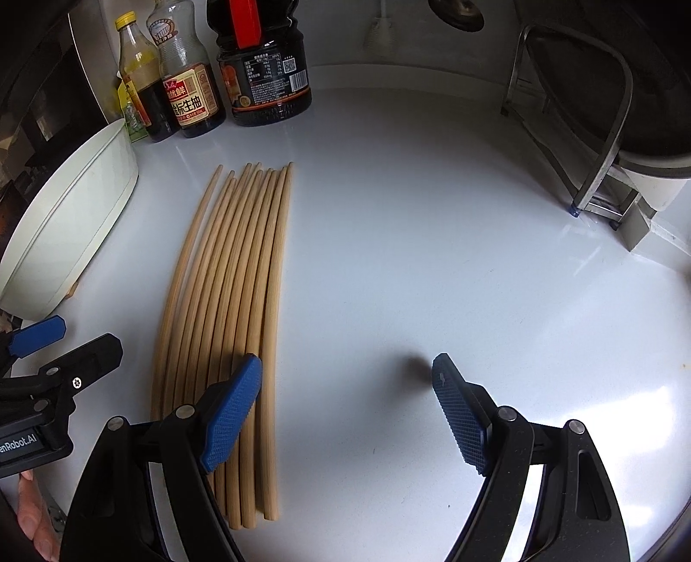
**Question:** Distance, pixel (x=387, y=242) to pixel (x=533, y=247), in cm? A rough figure will do.
**Answer:** 11 cm

**Question:** How far does pixel (x=533, y=247) lie from the point of view of this shot, in cm? A rough figure will do.
**Answer:** 15 cm

**Question:** Could you estimate how far pixel (x=387, y=242) is from the camera, in cm? A rough figure will do.
**Answer:** 16 cm

**Question:** Which is nearer to the camera, would you say: pixel (x=156, y=412) or pixel (x=168, y=111)?
**Answer:** pixel (x=156, y=412)

**Question:** how far away is pixel (x=341, y=350) from the camera in this shot
(in cm) A rough figure will do.
**Answer:** 13 cm

**Question:** Camera-to-pixel (x=558, y=319) range, in cm? A rough figure will do.
**Answer:** 13 cm

**Question:** In this picture, how far from the camera is pixel (x=298, y=434), in cm? A rough figure will do.
**Answer:** 11 cm

